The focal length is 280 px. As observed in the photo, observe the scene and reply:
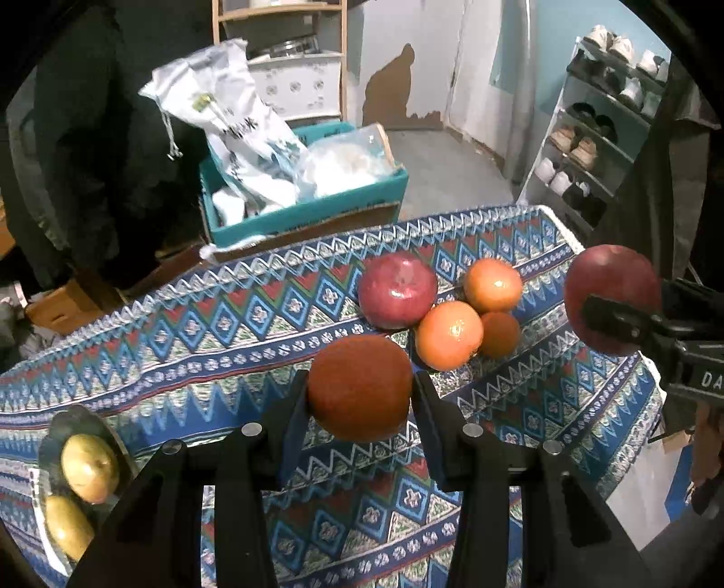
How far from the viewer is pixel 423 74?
3.769 ft

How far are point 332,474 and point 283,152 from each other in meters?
0.48

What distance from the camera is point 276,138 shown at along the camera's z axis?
0.45 meters

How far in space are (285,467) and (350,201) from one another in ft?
1.37

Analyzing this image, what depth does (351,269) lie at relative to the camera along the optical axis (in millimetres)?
289

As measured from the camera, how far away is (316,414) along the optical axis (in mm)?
99

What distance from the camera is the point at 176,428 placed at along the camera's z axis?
0.588 feet

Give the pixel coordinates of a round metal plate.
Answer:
[67,415]

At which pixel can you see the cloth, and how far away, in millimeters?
[332,298], 278 millimeters

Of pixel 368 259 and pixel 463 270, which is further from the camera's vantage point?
pixel 463 270

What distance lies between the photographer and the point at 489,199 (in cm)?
107.3

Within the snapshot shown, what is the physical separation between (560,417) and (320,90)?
2.393 feet

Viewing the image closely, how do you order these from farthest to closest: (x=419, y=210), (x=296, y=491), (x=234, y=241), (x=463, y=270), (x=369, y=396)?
(x=419, y=210), (x=234, y=241), (x=463, y=270), (x=296, y=491), (x=369, y=396)

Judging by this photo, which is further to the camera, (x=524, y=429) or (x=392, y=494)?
(x=524, y=429)

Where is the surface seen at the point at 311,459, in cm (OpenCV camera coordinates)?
(-3.9, 12.3, 19.4)

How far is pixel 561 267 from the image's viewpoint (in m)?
0.33

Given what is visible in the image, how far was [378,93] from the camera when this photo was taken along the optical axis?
3.949 ft

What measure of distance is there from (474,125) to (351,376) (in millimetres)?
1800

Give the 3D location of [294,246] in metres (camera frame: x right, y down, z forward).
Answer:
(-0.071, -0.063, 0.290)
